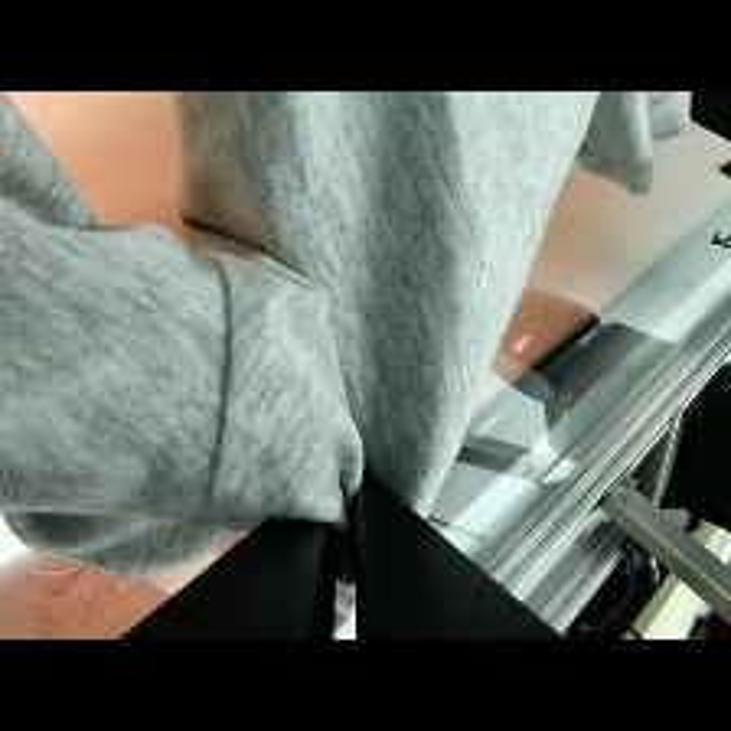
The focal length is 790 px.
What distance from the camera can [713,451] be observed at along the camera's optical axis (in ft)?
2.215

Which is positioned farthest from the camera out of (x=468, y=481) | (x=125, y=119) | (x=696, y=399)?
(x=696, y=399)

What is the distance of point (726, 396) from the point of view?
2.174 feet

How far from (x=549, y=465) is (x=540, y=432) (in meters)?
0.039

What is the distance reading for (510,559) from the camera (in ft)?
1.666

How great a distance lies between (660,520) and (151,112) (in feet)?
1.621

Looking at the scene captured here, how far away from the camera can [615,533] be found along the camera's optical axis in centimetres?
65.7

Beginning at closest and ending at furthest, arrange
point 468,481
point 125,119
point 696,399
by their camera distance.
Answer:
point 125,119 → point 468,481 → point 696,399

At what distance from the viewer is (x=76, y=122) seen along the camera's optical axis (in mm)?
170

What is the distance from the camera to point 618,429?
575mm

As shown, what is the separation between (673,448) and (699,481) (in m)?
0.049

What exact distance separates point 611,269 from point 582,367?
0.215 feet

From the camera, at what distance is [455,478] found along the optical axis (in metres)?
0.429

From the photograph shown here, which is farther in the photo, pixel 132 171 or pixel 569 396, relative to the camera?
pixel 569 396

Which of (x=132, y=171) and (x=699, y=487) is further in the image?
(x=699, y=487)

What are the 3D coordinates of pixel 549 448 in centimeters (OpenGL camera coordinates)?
(13.1, -4.4, -49.1)

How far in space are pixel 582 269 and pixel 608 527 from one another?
0.254 metres

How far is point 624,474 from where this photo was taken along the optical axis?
0.591 meters

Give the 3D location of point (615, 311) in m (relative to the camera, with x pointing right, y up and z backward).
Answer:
(0.187, 0.046, -0.535)

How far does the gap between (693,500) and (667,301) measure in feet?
0.729

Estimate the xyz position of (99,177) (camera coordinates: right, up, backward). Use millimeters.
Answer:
(-56, 46, -181)

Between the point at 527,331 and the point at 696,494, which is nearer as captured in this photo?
the point at 527,331

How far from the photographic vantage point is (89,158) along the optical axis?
0.580 feet
